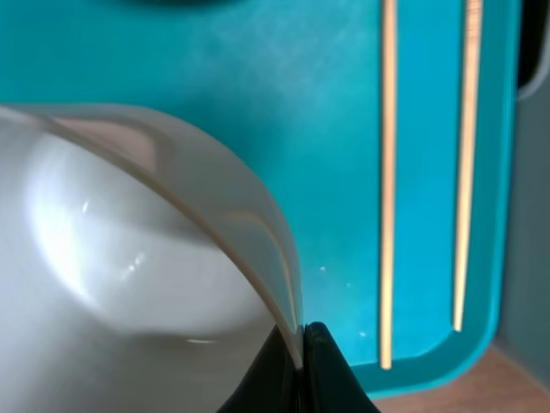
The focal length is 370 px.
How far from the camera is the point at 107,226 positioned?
14.7cm

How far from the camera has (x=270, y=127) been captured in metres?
0.196

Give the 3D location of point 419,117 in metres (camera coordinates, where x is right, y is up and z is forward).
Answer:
(0.079, 0.048, 0.198)

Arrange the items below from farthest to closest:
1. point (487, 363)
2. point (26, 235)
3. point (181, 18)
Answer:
point (487, 363) → point (181, 18) → point (26, 235)

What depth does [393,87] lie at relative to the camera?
190 millimetres

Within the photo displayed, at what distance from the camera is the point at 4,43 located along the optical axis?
0.597 ft

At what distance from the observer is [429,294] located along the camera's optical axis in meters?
0.223

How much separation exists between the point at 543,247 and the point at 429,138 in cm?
8.2

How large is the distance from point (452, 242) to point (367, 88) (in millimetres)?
104

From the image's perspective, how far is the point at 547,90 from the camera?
171 millimetres

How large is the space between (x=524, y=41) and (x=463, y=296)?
14.7 centimetres

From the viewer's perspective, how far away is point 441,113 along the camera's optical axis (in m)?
0.198

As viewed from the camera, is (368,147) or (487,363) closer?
(368,147)

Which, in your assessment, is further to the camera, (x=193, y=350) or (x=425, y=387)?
(x=425, y=387)

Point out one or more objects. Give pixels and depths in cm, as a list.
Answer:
- white bowl (105,264): 14.9 cm

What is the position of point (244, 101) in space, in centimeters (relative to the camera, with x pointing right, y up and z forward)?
(-1.5, 5.4, 19.3)

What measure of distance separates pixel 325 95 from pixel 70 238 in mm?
134

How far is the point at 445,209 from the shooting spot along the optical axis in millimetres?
211
